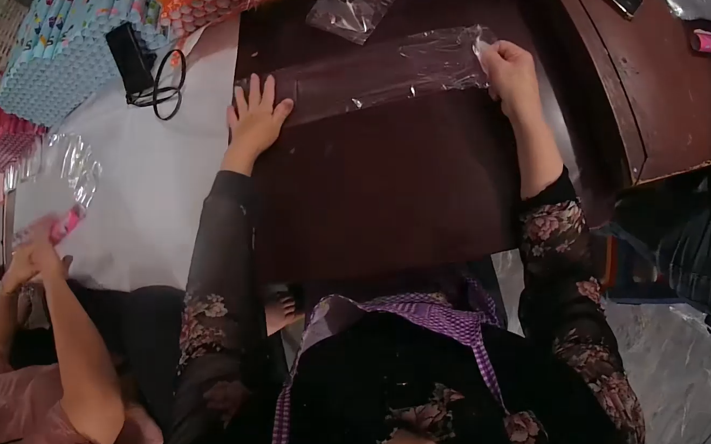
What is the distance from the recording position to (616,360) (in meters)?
0.205

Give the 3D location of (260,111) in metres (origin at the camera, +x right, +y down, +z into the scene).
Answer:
(-0.150, -0.174, 0.489)

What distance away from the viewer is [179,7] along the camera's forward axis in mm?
489

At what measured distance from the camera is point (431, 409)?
0.185 meters

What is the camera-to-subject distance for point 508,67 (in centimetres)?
32.7

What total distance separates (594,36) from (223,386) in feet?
1.976

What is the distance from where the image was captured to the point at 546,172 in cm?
33.9

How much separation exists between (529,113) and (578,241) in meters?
0.158

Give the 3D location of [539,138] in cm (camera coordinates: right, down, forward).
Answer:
(21.4, -9.1, 33.2)

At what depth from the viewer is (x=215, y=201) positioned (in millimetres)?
422

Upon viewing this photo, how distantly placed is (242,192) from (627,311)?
1370 millimetres

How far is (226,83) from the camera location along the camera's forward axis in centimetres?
55.2

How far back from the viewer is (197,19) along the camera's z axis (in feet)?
1.768

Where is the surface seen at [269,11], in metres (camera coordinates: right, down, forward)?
(-0.175, -0.425, 0.558)

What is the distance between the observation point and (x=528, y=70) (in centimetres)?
32.4
